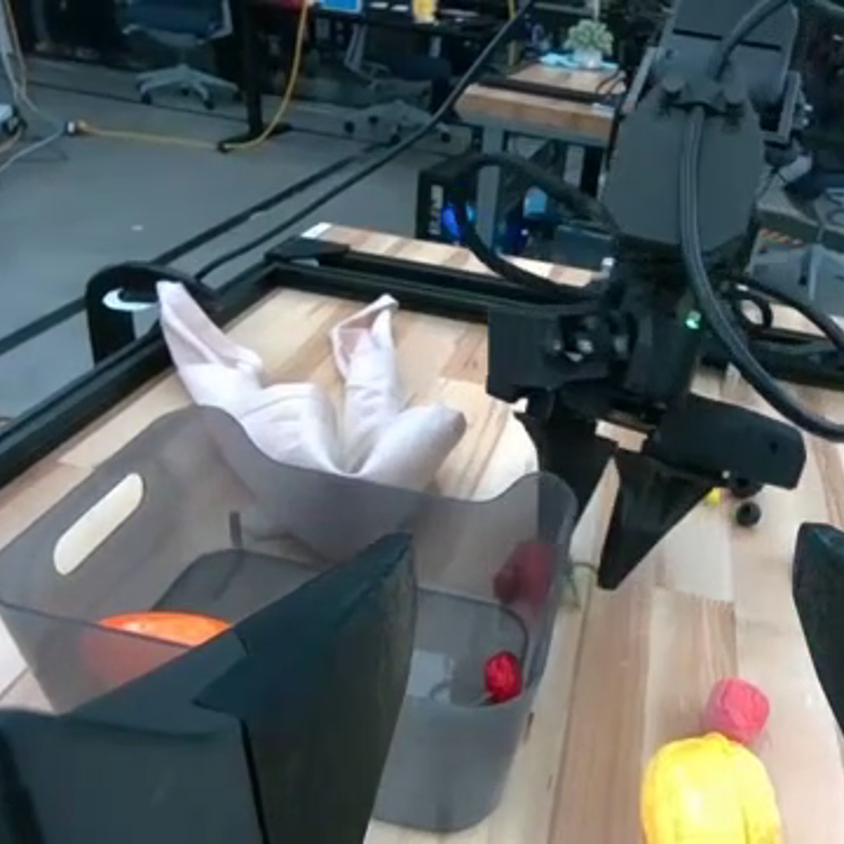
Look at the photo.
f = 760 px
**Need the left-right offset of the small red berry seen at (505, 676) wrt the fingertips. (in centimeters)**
left 2.3 centimeters

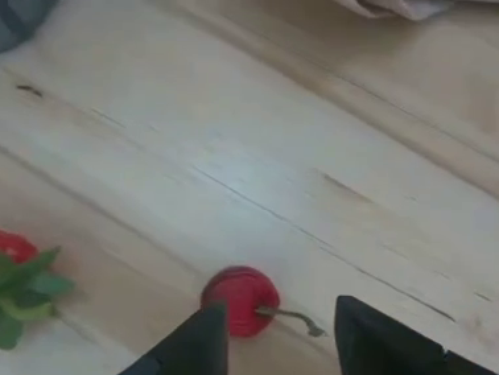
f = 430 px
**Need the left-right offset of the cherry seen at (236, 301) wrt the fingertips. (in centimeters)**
left 1.2 centimeters

